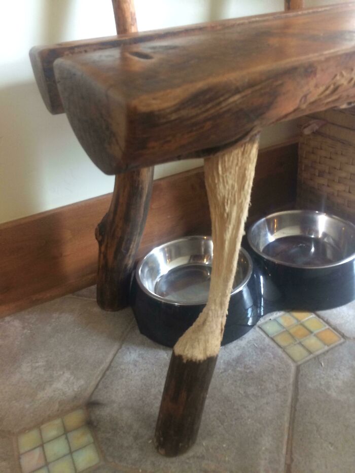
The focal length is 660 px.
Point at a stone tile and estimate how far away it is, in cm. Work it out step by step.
Location: (225, 410)
Edge pixels: (92, 412), (289, 407)
Apparent size = √((289 - 92)² + (412 - 407)²) = 197 px
Real size ≈ 25.6 cm
Depth = focal length × real size / apparent size = 660 × 25.6 / 197 = 85.8 cm
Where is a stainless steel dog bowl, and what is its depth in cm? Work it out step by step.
Location: (186, 291)
Edge pixels: (131, 290), (251, 292)
Apparent size = √((251 - 131)² + (292 - 290)²) = 120 px
Real size ≈ 18.3 cm
Depth = focal length × real size / apparent size = 660 × 18.3 / 120 = 100.7 cm
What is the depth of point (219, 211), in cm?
70.0
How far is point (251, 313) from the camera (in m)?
0.946
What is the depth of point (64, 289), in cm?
105.5
